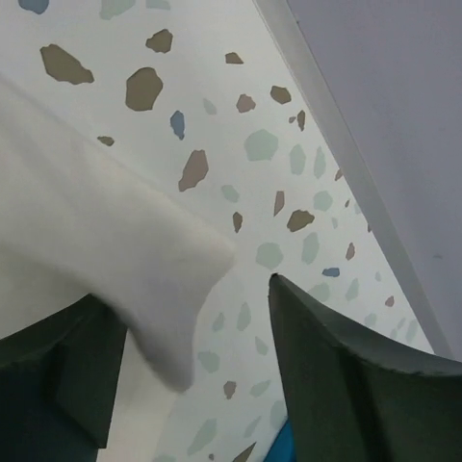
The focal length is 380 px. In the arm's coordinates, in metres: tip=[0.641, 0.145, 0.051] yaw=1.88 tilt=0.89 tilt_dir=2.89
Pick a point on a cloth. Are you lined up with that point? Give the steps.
Cloth: at (12, 214)
Going straight down, the gripper lands at: (166, 269)
Offset right in the picture ≈ -0.061 m
Offset up in the picture ≈ 0.028 m
Picture right, in the arm's axes = (cos(yaw), sin(yaw)) = (cos(1.88), sin(1.88)) = (-0.304, 0.953)
Picture up, in the arm's axes = (-sin(yaw), cos(yaw)) = (-0.953, -0.304)
Move = offset right × picture right + offset up × picture up = -0.061 × (-0.304, 0.953) + 0.028 × (-0.953, -0.304) = (-0.008, -0.067) m
Target = tip + move = (0.641, 0.145) + (-0.008, -0.067) = (0.633, 0.078) m
Length of the move = √((-0.008)² + (-0.067)²) = 0.067 m
Lined up (within 0.02 m)? 0.067 ≥ 0.02, so no
